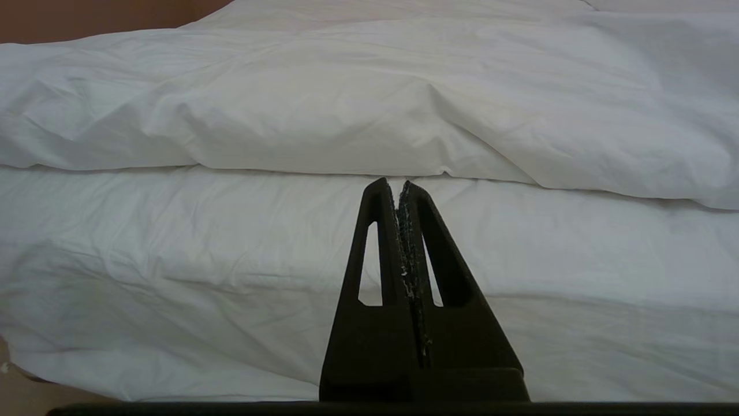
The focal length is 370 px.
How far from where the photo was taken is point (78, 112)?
1.414ft

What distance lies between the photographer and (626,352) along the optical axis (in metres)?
0.390

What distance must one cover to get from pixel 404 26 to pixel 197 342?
21.52 inches

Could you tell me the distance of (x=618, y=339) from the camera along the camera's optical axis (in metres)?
0.384

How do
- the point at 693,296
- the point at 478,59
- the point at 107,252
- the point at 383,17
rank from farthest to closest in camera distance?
1. the point at 383,17
2. the point at 478,59
3. the point at 107,252
4. the point at 693,296

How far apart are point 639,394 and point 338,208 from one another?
397 millimetres

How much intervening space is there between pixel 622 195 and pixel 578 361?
7.54 inches

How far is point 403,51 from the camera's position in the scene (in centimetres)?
48.3

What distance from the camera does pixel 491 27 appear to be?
1.823 ft

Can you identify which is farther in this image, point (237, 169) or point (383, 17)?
point (383, 17)

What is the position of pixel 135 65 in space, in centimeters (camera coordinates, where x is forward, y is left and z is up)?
(50.9, 32.3, 19.8)

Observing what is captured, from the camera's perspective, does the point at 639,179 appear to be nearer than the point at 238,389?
Yes

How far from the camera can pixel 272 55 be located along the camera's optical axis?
0.466 m

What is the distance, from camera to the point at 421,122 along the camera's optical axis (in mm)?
412

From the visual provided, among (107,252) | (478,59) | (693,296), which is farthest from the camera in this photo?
(478,59)

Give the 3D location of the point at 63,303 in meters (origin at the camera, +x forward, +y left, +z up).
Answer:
(0.479, 0.396, -0.121)

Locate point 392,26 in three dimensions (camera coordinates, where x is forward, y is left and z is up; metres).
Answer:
(0.576, -0.033, 0.283)

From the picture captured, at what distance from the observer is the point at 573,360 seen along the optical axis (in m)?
0.406

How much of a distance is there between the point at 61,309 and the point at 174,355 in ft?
0.501

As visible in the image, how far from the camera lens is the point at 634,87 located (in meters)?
0.446

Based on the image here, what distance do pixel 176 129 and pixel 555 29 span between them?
0.538 m

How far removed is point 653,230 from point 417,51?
0.346 m
